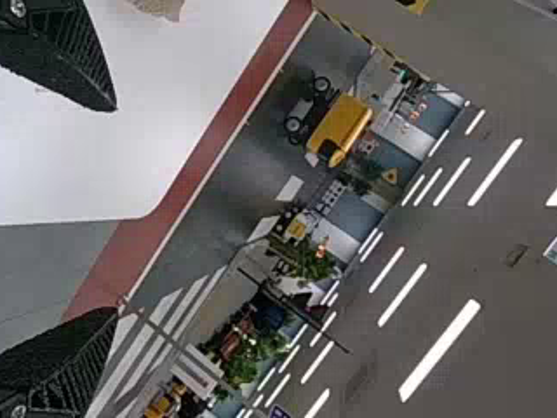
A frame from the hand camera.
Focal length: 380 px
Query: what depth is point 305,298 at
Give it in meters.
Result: 6.842
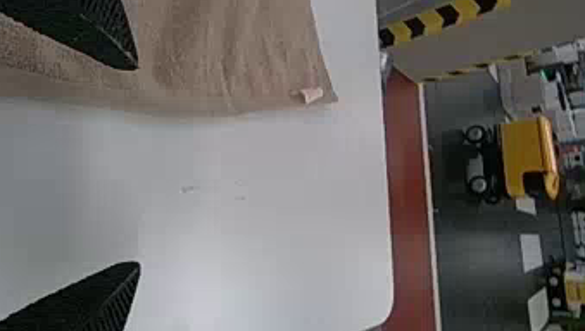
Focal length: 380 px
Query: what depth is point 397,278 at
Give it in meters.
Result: 2.333
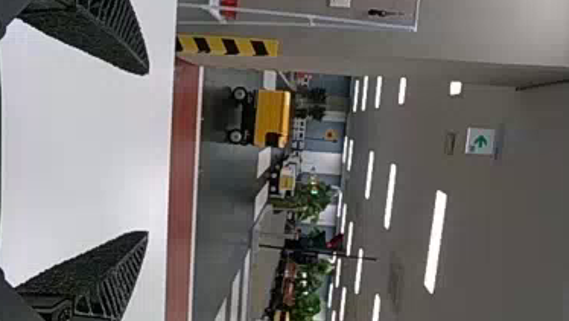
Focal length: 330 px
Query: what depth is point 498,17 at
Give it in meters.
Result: 1.917
